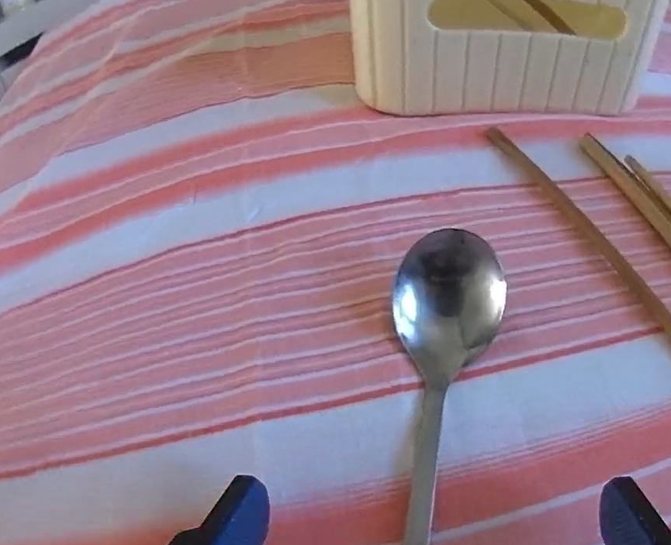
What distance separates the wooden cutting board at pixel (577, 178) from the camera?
I'd need a view that shows the wooden cutting board, and this one doesn't.

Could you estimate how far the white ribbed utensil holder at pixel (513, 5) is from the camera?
The depth is 0.18 meters.

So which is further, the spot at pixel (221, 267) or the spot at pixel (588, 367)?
The more distant is the spot at pixel (221, 267).

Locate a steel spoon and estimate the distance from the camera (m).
(428, 431), 0.13 meters

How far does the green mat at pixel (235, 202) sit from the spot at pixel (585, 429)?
I can't spot any green mat.

